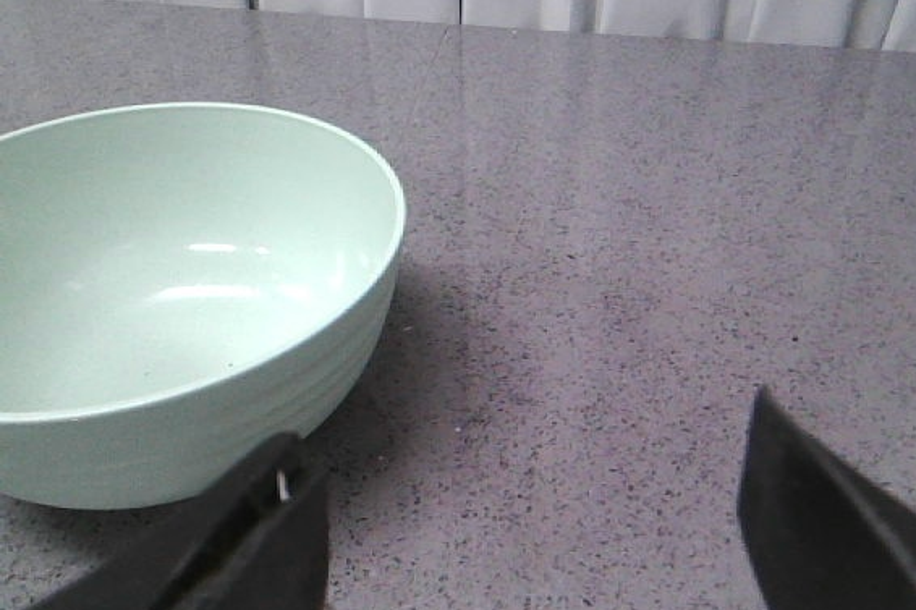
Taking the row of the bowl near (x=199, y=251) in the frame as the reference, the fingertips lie below it.
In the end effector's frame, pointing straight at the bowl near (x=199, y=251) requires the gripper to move down.
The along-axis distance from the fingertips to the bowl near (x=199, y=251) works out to 0.274 m.
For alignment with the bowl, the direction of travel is left.
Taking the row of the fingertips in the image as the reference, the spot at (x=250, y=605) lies below it.
